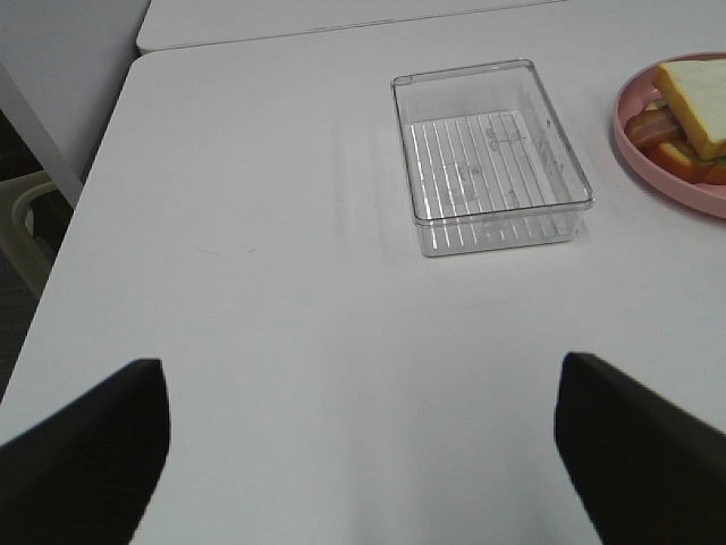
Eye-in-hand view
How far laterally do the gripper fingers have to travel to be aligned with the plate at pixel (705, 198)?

About 26.5 centimeters to the right.

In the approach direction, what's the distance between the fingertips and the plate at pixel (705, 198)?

The plate at pixel (705, 198) is 30.8 centimeters ahead.

